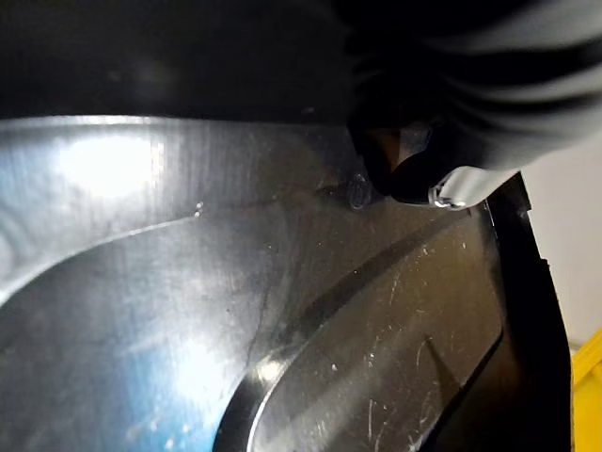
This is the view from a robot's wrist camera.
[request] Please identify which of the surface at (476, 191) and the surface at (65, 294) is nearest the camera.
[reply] the surface at (65, 294)
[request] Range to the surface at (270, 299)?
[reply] 7.6 centimeters
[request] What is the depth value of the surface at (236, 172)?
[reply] 7.3 centimeters
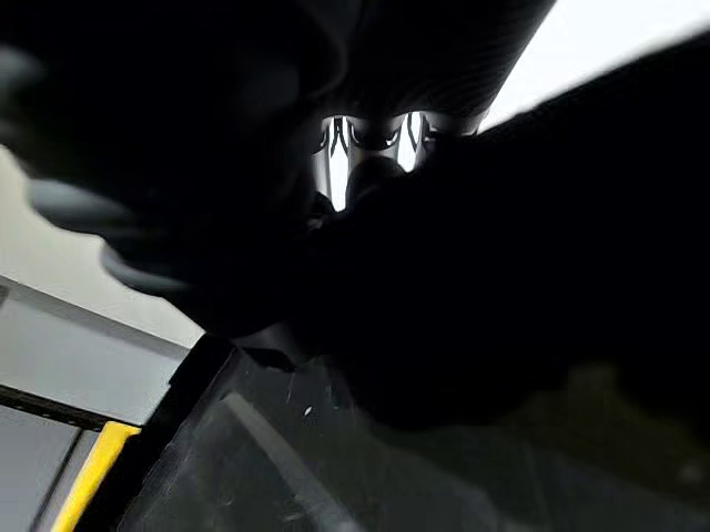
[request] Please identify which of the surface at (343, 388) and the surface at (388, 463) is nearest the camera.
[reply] the surface at (388, 463)
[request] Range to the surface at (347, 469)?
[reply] 11.8 centimeters
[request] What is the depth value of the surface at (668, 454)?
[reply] 8.0 centimeters
